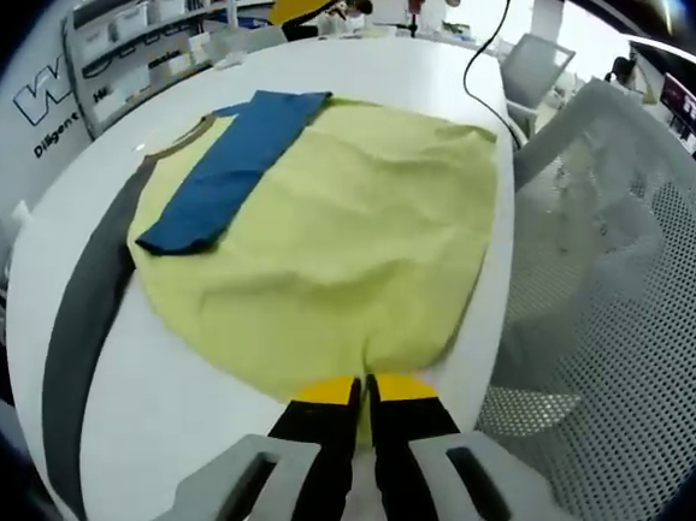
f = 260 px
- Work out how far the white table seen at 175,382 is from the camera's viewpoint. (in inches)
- About 4.6 in
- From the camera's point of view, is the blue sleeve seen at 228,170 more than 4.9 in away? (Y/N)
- Y
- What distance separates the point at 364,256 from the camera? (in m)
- About 0.164 m
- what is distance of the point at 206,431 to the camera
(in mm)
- About 101 mm
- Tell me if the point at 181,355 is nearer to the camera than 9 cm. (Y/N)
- N
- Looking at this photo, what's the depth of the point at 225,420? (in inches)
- About 4.2 in
